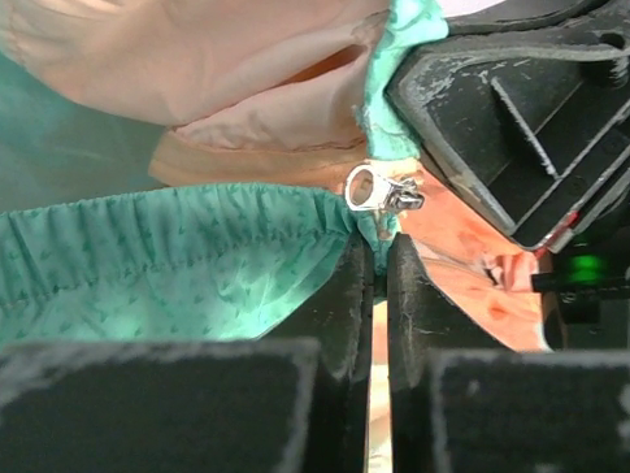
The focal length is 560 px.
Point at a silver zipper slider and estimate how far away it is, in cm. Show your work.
Pixel: (377, 192)
Opposite edges: (344, 187), (417, 187)
Apparent span = 417 - 344 = 73 px
True span ≈ 1.7 cm
Distance from the camera = focal length * true span / apparent span = 560 * 1.7 / 73 = 13.0 cm
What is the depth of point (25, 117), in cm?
25.2
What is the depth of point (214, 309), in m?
0.169
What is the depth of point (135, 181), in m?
0.286
